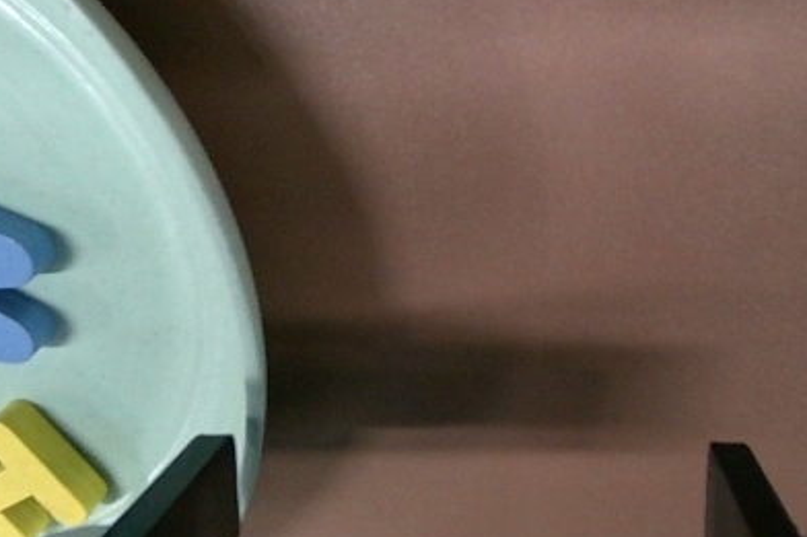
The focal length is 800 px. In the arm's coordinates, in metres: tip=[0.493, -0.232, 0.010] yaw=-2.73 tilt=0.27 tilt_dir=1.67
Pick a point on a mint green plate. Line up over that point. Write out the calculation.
Mint green plate: pixel (7, 89)
Spot straight below the gripper: (484, 428)
Offset right in the picture ≈ -0.090 m
Offset up in the picture ≈ 0.080 m
Picture right, in the arm's axes = (cos(yaw), sin(yaw)) = (cos(-2.73), sin(-2.73)) = (-0.916, -0.400)
Picture up, in the arm's axes = (-sin(yaw), cos(yaw)) = (0.400, -0.916)
Move = offset right × picture right + offset up × picture up = -0.090 × (-0.916, -0.400) + 0.080 × (0.400, -0.916) = (0.114, -0.037) m
New position = tip + move = (0.493, -0.232) + (0.114, -0.037) = (0.607, -0.269) m
Length of the move = √(0.114² + (-0.037)²) = 0.120 m
Lined up before moving (within 0.02 m)? 0.120 ≥ 0.02, so no
